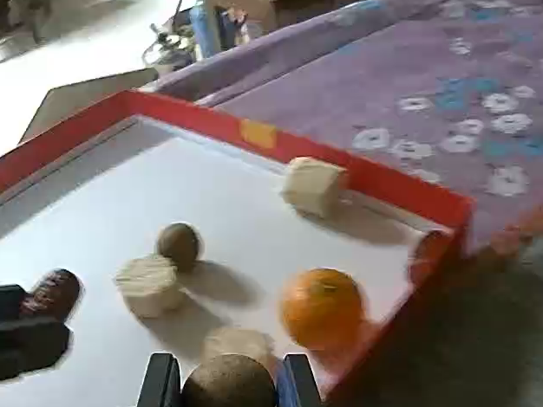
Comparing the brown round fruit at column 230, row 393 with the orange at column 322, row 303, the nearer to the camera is the brown round fruit.
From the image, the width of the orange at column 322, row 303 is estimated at 3.2 cm.
